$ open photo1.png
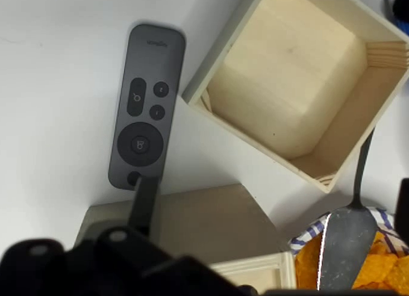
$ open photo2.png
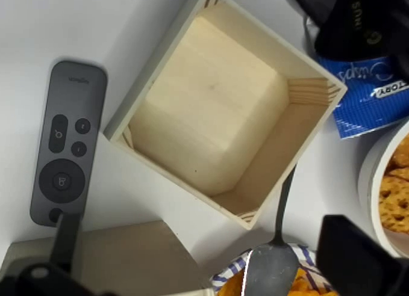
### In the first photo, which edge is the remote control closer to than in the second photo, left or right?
right

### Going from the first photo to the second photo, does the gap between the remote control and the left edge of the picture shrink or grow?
shrink

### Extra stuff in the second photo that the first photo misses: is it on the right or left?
right

